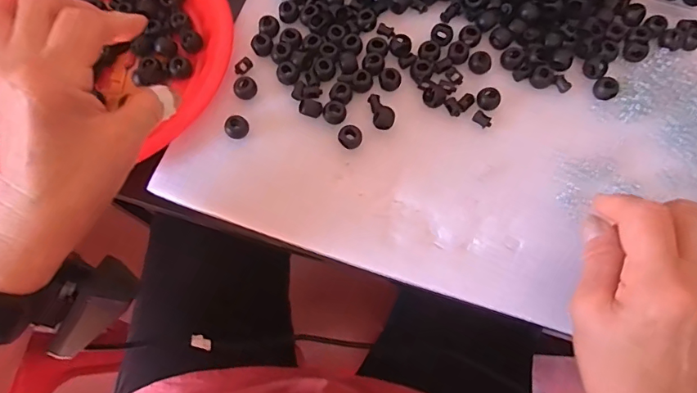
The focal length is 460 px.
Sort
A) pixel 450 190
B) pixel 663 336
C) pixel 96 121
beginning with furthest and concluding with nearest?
pixel 450 190
pixel 96 121
pixel 663 336

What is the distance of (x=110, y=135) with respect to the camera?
0.821 ft

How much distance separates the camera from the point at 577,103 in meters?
0.358

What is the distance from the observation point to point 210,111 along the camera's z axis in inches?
13.81

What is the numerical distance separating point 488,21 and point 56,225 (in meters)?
0.335

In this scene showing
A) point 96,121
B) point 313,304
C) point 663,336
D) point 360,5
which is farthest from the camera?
point 313,304

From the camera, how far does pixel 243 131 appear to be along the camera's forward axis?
346 mm

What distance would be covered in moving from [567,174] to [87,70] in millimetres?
315

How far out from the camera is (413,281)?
12.65 inches

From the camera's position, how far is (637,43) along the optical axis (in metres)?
0.366

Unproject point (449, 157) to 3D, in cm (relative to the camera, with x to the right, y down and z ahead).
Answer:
(7.6, -2.9, 34.8)

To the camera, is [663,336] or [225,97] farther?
[225,97]

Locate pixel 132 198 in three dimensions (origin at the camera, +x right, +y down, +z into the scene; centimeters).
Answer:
(-15.5, 0.1, 33.3)

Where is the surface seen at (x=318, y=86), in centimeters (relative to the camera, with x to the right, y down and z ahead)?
(-2.3, -8.6, 36.1)

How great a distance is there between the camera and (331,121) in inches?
13.83

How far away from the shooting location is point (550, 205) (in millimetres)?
331

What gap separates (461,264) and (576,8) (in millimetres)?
220

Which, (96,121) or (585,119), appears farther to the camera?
(585,119)

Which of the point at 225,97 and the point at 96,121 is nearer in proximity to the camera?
the point at 96,121

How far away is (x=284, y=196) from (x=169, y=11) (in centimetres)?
18.9

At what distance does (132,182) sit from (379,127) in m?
0.184

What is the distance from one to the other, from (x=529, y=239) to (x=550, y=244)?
0.014 m

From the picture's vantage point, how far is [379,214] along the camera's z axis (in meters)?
0.335
